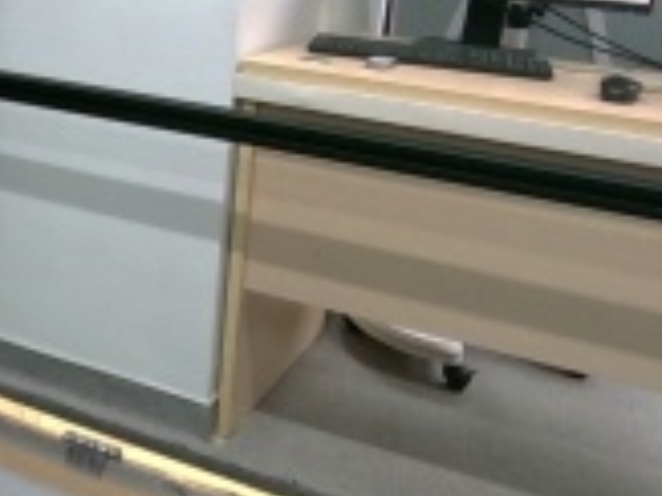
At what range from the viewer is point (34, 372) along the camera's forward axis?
70.93 inches

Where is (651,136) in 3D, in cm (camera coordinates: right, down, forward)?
(43.5, -15.4, 129.5)

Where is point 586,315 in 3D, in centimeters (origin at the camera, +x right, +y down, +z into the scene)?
(39.3, 10.6, 145.1)

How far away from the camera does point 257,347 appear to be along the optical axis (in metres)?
1.801

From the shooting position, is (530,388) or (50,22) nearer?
(50,22)

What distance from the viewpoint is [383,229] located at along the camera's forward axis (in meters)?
1.513

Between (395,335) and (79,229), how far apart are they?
790mm

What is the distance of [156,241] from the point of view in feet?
5.324

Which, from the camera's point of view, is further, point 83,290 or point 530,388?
point 530,388

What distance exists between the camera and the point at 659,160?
1.294 metres

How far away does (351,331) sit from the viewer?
7.498 ft

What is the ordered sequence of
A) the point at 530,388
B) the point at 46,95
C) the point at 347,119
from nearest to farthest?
the point at 46,95
the point at 347,119
the point at 530,388

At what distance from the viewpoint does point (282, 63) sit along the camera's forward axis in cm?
147.6

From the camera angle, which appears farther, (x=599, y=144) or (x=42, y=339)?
(x=42, y=339)

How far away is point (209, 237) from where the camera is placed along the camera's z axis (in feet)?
5.215

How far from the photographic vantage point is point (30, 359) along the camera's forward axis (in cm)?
180.0

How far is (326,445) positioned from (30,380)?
2.096 ft

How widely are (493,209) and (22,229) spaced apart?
909 mm

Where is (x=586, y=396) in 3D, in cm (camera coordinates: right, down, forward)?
(58.0, 34.4, 213.5)

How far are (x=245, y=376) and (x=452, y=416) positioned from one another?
1.572 ft

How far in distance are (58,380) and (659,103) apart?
1.231 m

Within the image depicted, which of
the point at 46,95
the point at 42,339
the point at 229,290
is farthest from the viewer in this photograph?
the point at 42,339

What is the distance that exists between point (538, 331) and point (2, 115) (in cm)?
106.1
